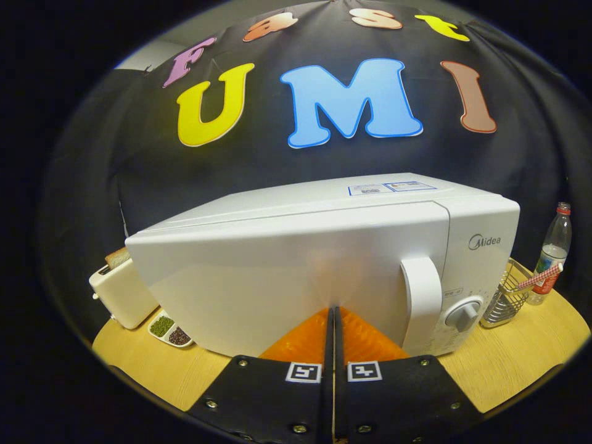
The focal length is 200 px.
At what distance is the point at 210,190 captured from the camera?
0.582 metres

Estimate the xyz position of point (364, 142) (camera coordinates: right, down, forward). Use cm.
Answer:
(16.4, -23.3, 45.3)

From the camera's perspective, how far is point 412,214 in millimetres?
103

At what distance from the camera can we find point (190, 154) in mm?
559

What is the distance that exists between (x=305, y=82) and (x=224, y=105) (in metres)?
0.254

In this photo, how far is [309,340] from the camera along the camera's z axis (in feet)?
0.308

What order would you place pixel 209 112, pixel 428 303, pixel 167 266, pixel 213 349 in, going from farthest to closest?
pixel 209 112, pixel 213 349, pixel 167 266, pixel 428 303

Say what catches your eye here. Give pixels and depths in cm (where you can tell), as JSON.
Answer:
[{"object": "plastic bottle", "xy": [553, 250]}, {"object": "toaster", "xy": [121, 290]}, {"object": "white microwave", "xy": [306, 259], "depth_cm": 12.3}, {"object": "round dial", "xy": [462, 314], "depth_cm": 10.9}, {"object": "wire basket", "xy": [507, 296]}, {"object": "wooden table", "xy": [510, 358]}]

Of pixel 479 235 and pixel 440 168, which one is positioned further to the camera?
pixel 440 168

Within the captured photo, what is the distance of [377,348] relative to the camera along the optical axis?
0.256ft

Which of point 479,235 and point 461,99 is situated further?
point 461,99

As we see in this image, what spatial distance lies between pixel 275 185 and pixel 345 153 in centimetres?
20.6

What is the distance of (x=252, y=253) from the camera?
0.424ft

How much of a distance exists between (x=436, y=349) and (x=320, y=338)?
182mm

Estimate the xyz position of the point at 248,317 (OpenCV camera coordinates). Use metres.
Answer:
(-0.047, 0.096, 0.160)

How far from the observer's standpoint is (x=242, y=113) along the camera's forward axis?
49.8 centimetres

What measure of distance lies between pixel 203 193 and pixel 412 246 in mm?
618

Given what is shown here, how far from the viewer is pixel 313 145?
19.31 inches
